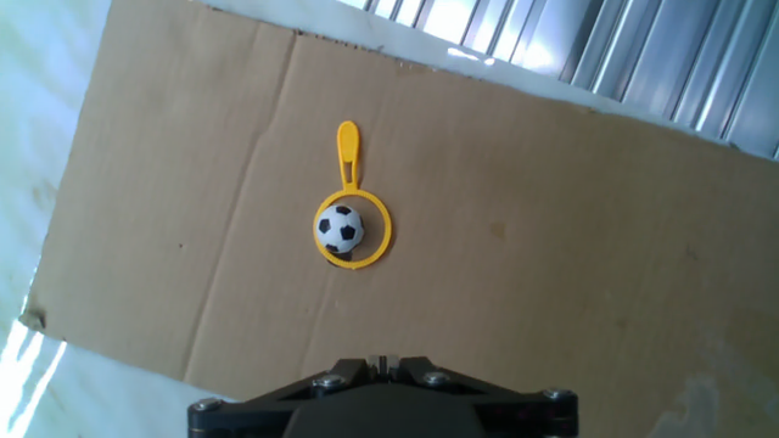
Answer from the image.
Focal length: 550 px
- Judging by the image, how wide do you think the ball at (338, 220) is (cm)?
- Around 3.4cm
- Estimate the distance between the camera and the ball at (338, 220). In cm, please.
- Around 38.7cm
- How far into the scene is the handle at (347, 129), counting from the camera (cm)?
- Around 41.8cm
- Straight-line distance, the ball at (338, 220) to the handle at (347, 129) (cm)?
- Around 7.6cm
